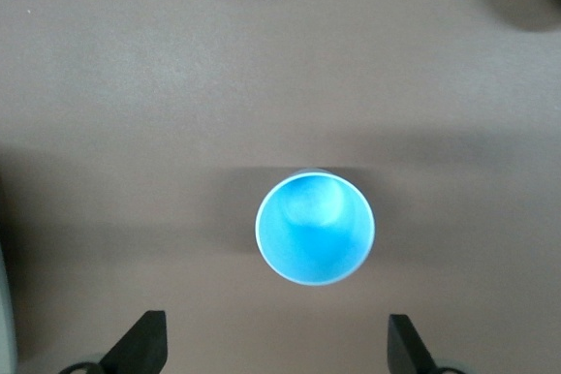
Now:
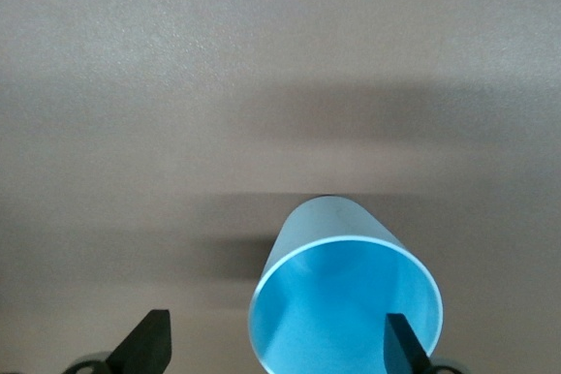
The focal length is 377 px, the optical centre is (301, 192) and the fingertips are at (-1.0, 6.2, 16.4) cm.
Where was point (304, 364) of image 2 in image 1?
[295, 265]
